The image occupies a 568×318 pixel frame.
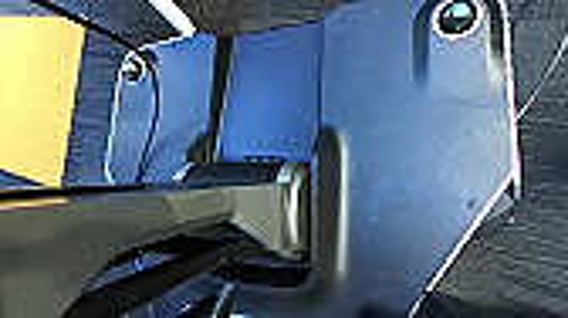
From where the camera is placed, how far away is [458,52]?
14.96 inches

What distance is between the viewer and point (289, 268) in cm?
44.2

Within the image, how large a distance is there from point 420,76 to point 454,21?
7.7 cm

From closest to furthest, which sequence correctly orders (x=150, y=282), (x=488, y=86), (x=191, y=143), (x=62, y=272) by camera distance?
1. (x=62, y=272)
2. (x=150, y=282)
3. (x=488, y=86)
4. (x=191, y=143)

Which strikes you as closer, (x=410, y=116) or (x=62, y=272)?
(x=62, y=272)

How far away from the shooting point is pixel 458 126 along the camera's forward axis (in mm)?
371

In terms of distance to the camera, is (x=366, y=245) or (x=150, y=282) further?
(x=366, y=245)

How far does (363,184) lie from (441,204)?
0.097 m

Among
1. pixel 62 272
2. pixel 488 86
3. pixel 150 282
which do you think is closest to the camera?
pixel 62 272

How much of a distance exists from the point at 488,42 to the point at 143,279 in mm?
456

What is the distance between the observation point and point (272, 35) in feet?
1.788

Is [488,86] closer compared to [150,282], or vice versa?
[150,282]

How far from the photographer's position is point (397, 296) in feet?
1.216

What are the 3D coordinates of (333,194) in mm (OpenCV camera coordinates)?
(79, 46, 410)

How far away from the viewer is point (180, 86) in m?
0.552

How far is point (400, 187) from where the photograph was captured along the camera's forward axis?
1.268 feet

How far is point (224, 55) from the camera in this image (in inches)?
21.69

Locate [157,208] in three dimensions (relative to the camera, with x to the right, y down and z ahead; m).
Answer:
(-0.077, 0.030, 0.192)

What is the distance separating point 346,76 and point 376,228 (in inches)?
8.69

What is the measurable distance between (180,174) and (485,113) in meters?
0.403

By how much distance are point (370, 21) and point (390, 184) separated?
0.784 ft

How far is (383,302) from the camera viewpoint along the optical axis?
0.375 m

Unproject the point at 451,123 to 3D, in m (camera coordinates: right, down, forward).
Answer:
(0.224, -0.049, 0.375)
